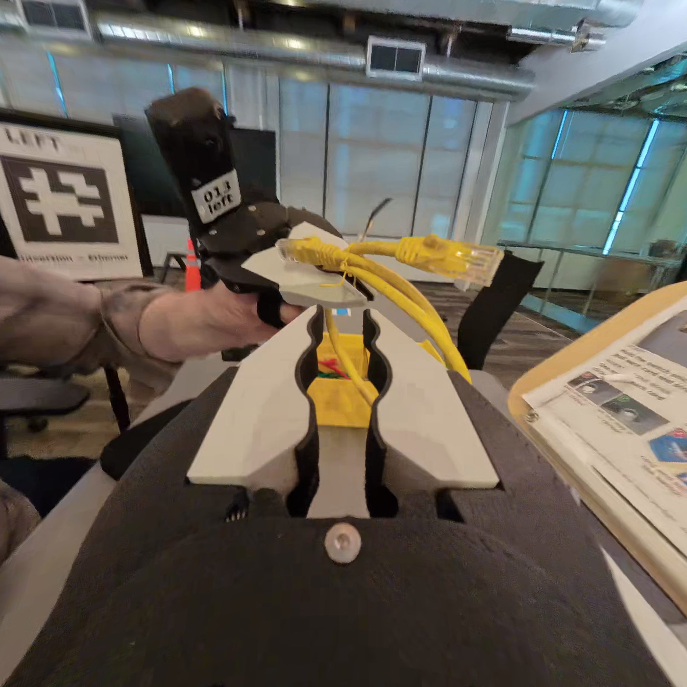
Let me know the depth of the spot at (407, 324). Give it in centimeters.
about 128.7 cm
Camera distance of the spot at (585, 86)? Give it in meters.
about 3.010 m
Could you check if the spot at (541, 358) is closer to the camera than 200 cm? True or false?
false
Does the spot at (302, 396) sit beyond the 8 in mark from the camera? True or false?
false
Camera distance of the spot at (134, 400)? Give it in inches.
about 65.2 in
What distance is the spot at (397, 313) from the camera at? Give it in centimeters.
about 143.6 cm
